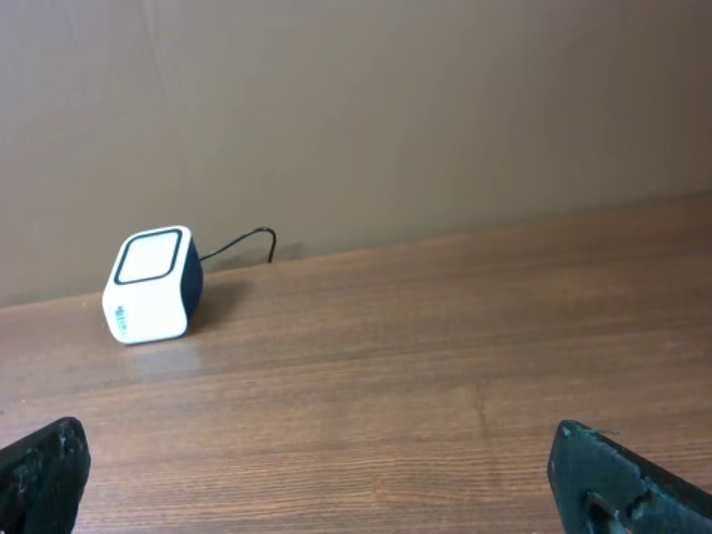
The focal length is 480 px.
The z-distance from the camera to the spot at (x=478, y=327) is 17.5 inches.
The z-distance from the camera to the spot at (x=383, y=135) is 23.7 inches.
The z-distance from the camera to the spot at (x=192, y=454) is 13.9 inches.
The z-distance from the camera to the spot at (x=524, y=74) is 22.6 inches.
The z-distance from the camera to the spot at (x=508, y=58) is 22.3 inches.
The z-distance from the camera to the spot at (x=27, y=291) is 26.8 inches.
